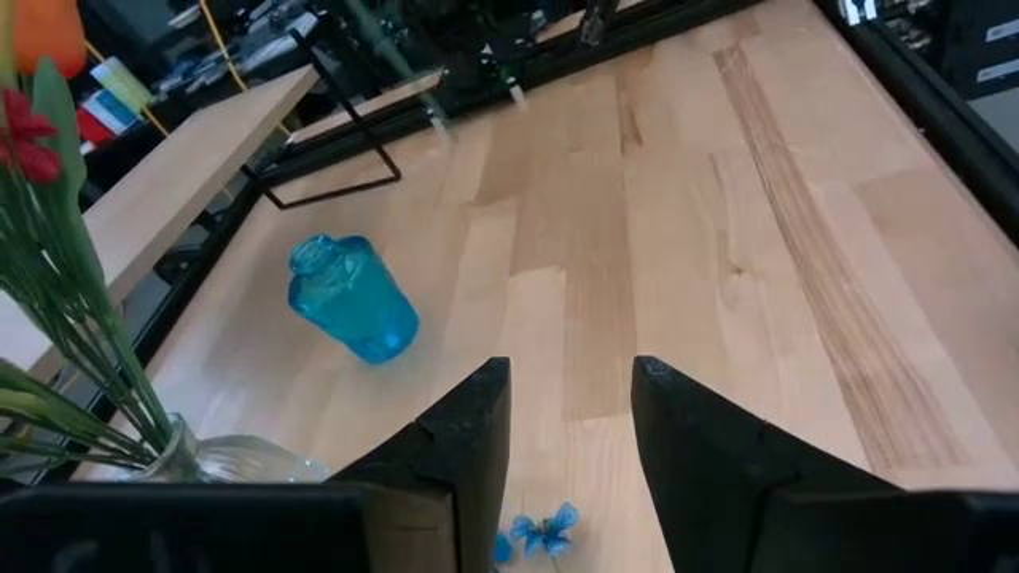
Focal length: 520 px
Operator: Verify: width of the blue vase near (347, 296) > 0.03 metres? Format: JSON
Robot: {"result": true}
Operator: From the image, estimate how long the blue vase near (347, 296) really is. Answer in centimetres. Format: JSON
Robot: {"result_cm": 10.4}
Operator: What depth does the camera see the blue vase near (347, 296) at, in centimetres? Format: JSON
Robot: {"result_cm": 34.8}
